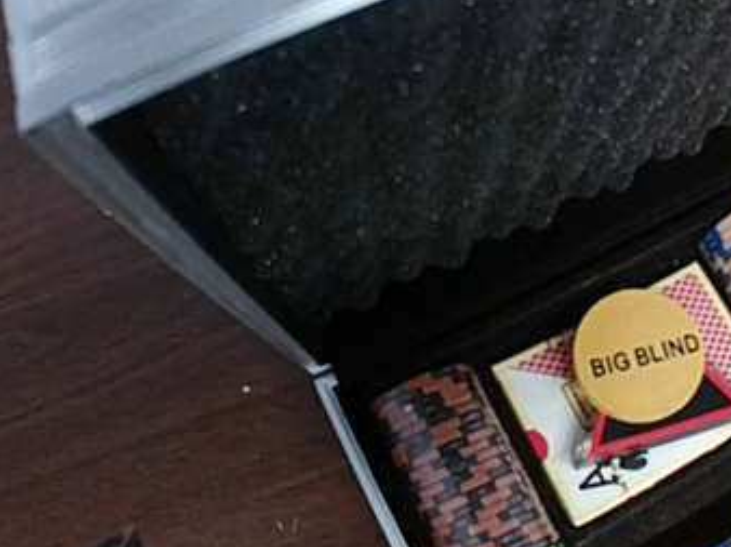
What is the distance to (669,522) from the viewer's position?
0.233 m

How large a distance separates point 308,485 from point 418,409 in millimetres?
66

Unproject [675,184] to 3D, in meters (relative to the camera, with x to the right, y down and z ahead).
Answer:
(0.116, -0.032, 0.254)

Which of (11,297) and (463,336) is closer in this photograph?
(463,336)

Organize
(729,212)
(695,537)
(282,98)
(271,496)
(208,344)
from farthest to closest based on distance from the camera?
(208,344)
(271,496)
(729,212)
(695,537)
(282,98)

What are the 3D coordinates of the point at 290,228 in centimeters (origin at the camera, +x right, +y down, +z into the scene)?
(-1.5, -0.9, 15.0)

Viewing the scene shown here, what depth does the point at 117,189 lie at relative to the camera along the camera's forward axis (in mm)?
69

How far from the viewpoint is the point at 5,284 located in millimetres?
320

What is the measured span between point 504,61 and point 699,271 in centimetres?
17.6

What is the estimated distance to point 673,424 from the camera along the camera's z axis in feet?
0.752

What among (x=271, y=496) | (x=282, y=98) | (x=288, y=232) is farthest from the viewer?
(x=271, y=496)

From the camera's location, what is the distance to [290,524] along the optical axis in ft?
0.878

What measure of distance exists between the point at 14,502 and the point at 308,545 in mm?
130

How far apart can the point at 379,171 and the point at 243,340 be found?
0.169m

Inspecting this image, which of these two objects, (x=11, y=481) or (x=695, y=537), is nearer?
(x=695, y=537)

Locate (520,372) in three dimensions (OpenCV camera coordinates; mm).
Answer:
(55, 36, 254)

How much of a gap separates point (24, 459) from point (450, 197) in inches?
8.80

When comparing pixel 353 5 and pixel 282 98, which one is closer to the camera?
pixel 353 5

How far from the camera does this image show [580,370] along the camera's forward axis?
236 millimetres

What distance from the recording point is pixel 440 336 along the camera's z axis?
247 mm

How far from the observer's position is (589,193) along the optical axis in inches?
9.56

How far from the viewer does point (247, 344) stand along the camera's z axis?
29.6cm

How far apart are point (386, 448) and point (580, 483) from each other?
0.068 metres
